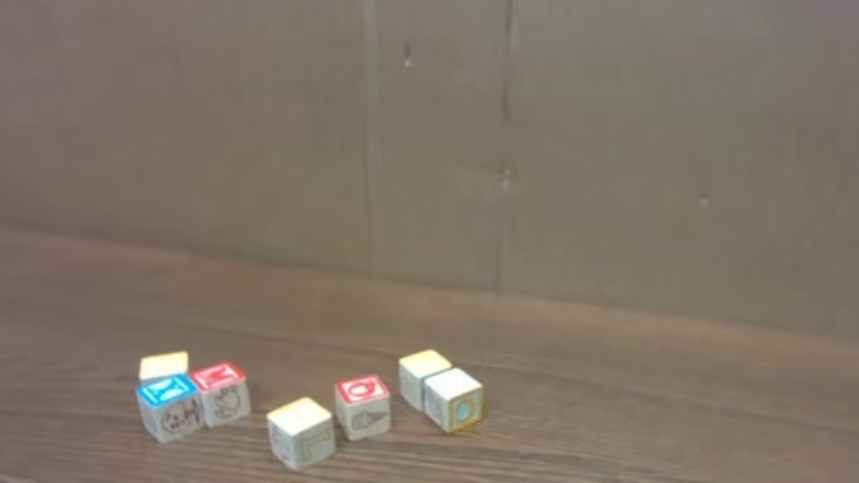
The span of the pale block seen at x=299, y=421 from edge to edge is 43 mm.
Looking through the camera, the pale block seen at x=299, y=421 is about 382 mm away.
